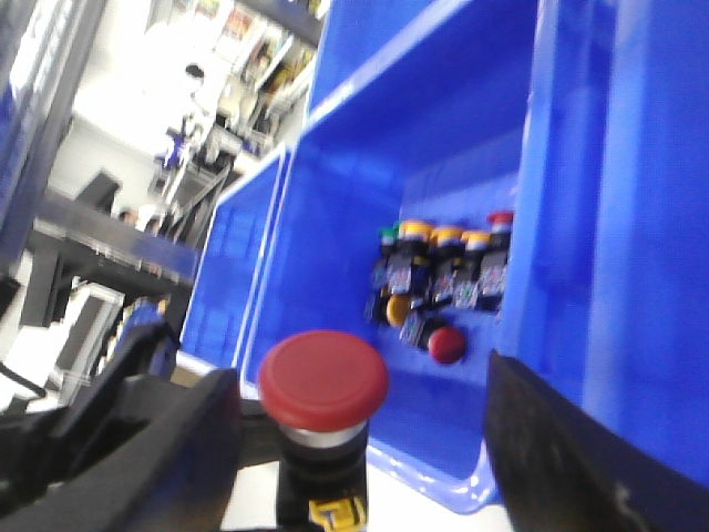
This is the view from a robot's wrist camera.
Depth to the spot at (664, 409), please. 7.8 in
Work out how far the spot at (610, 378) is from the spot at (109, 458). 6.9 in
Tell me the distance from the viewpoint to the spot at (607, 152). 9.0 in
Which is the more faraway one, the spot at (501, 62) or the spot at (109, 458)? the spot at (501, 62)
Based on this photo, what's the distance between the spot at (501, 62) and the spot at (523, 350)? 10.7 in
